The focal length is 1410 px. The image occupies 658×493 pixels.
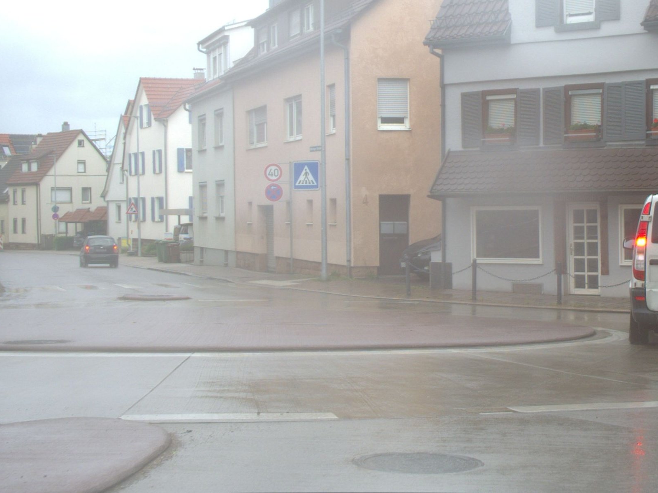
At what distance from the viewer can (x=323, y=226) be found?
139ft

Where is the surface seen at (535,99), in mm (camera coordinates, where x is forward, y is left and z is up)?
(30414, -4467, 3169)

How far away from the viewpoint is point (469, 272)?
31.6m

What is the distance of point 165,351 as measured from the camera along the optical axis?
14.8 metres

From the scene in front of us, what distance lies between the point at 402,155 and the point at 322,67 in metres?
5.26

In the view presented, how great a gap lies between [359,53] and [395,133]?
2.36 meters

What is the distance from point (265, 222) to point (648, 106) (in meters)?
23.1

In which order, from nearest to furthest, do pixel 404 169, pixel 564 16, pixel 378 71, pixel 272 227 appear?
1. pixel 564 16
2. pixel 404 169
3. pixel 378 71
4. pixel 272 227

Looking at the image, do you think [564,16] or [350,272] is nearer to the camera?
[564,16]

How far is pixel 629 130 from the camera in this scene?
29.0 m

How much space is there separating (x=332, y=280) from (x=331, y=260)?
2413mm

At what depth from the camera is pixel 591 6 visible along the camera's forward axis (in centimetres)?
2951

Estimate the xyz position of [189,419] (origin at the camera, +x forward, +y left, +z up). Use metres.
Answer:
(10.50, 1.04, -1.28)

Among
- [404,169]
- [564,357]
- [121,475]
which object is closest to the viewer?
[121,475]

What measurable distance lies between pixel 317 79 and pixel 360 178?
5.55 meters

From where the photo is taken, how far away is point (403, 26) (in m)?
38.5

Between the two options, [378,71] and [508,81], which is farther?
[378,71]

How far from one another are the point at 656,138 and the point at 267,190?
75.0 ft

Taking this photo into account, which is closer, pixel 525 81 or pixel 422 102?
pixel 525 81

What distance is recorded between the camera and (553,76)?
98.6ft

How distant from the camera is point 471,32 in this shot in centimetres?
3101

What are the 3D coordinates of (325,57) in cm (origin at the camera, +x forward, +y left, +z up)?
(4201, 11, 560)

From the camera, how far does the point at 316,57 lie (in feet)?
142
